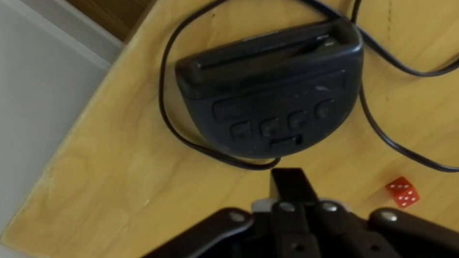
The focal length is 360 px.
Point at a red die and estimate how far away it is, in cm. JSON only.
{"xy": [403, 192], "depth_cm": 25.8}
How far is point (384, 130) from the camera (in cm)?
24.6
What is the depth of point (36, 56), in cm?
61.7
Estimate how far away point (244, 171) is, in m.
0.252
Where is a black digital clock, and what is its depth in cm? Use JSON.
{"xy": [270, 87], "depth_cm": 18.1}
